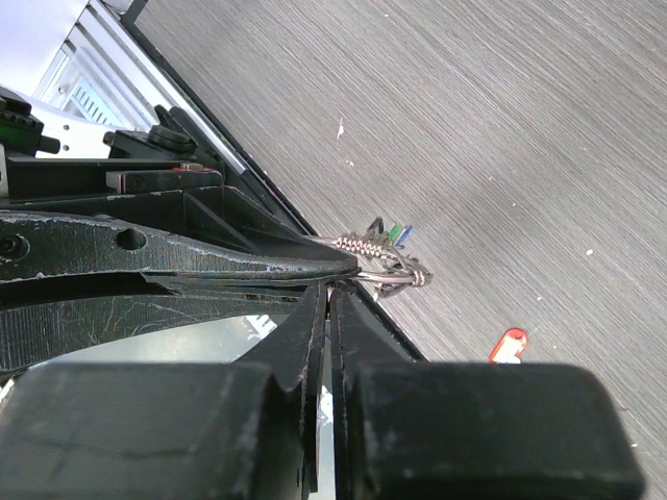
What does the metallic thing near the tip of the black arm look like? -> A thin, shiny metal loop or wire
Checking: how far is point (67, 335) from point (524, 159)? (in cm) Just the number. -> 39.2
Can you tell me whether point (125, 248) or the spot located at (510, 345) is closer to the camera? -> point (125, 248)
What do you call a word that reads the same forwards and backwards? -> A palindrome
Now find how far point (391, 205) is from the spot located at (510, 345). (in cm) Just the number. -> 18.6
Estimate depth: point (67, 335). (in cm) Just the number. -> 13.5
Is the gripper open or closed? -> The gripper looks closed, or very nearly so, with its dark jaws close together.
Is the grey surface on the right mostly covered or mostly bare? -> It is mostly bare, with just a few small bits on it.
